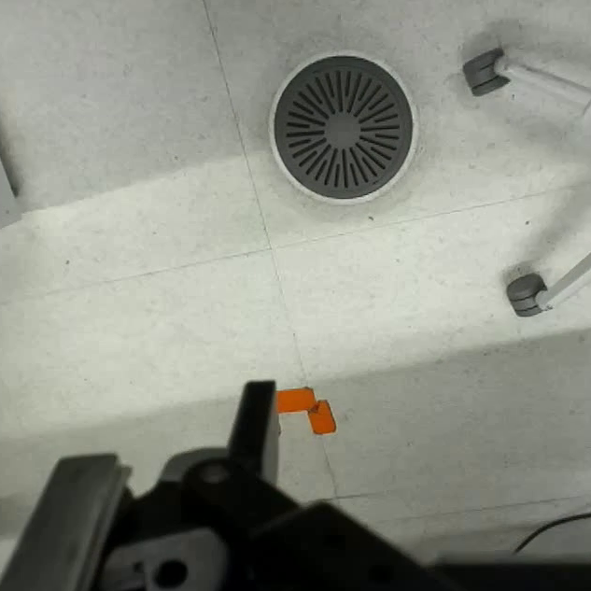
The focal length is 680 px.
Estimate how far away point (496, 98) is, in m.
1.093
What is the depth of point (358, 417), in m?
1.326
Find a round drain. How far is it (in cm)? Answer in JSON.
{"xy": [343, 121], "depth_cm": 112.4}
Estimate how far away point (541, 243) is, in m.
1.170
